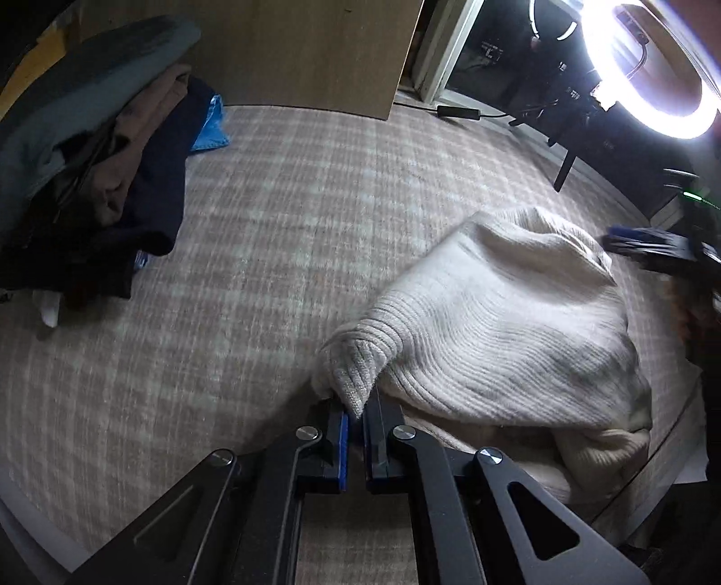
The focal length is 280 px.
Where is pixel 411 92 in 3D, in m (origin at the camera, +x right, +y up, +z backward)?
(0.080, 0.321, -0.326)

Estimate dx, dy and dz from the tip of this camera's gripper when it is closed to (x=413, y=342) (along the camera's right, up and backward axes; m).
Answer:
(0.023, 0.019, 0.017)

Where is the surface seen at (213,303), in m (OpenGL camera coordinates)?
(-0.094, 0.001, -0.165)

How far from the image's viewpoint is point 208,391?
0.475 feet

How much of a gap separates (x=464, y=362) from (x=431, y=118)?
0.33 m

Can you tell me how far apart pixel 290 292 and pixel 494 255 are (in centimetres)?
15.1

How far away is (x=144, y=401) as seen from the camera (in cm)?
13.3

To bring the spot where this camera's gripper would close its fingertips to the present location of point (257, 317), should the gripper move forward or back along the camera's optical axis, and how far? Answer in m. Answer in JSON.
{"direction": "forward", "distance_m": 0.036}

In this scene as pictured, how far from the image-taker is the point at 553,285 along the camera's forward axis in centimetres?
18.4

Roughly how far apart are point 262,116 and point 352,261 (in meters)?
0.21

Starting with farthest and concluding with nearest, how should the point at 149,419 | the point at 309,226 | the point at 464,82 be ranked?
the point at 464,82 > the point at 309,226 > the point at 149,419

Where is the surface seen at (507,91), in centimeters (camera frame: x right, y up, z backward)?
(27.2, 39.0, -34.0)

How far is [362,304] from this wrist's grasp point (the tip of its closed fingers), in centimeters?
6.2

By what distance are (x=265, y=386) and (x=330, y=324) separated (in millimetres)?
56

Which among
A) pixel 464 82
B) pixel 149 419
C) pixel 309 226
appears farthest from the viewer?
pixel 464 82

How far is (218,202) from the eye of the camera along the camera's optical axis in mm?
194

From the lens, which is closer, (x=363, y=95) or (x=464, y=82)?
(x=363, y=95)

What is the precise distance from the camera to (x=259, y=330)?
0.16m

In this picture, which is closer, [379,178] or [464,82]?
[379,178]

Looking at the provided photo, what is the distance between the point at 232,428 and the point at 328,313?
93mm

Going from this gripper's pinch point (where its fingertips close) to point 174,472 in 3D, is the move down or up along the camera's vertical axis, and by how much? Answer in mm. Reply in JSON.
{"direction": "down", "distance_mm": 69}

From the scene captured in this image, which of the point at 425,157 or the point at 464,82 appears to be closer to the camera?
the point at 425,157

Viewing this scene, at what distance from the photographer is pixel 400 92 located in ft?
1.04

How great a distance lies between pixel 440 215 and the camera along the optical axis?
0.23 m

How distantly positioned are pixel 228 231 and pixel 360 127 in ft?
0.61

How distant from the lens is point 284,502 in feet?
0.16

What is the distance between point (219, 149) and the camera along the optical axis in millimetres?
218
